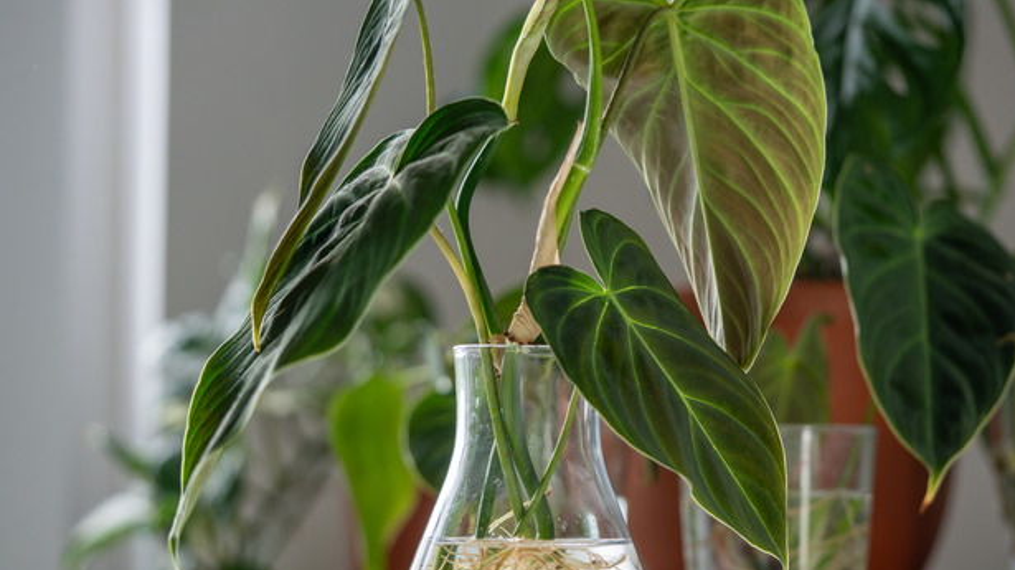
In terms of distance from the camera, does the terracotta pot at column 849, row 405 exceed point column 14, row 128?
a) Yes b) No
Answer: b)
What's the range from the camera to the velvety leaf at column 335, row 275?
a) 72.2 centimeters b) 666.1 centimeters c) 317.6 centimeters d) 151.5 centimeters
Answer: a)
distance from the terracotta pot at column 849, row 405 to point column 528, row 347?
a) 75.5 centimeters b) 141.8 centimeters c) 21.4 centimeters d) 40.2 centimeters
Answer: d)
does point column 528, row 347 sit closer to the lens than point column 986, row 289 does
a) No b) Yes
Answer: b)
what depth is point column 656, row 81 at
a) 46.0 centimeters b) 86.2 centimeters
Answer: b)
